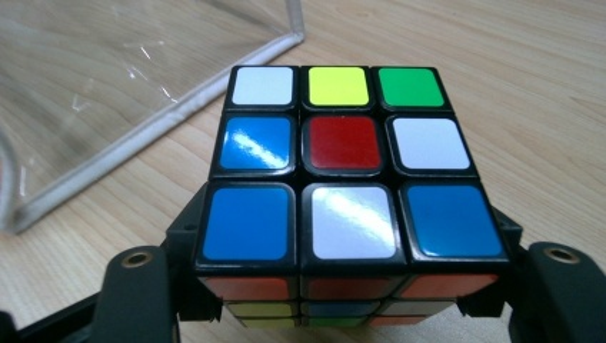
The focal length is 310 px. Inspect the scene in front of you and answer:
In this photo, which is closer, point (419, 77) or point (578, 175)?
point (419, 77)

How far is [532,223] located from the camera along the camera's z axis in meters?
0.141

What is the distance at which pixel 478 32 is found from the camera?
0.240m

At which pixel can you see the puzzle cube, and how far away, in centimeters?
[342, 156], 7.0 centimeters

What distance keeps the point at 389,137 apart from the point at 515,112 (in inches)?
6.22

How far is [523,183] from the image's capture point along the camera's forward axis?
0.507ft

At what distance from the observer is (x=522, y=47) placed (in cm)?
22.8

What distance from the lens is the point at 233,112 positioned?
0.262 feet

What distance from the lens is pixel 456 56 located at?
22.0cm

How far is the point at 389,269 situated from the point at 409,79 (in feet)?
0.177

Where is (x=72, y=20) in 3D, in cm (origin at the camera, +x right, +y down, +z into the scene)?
(-18.1, -11.8, 24.2)

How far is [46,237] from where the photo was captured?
0.135 metres

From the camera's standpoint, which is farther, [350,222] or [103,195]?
[103,195]

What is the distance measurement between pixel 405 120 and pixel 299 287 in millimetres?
47

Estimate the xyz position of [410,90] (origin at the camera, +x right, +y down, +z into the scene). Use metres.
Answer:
(0.029, -0.022, 0.083)

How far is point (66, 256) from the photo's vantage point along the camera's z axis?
130 millimetres

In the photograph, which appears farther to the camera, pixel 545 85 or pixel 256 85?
pixel 545 85
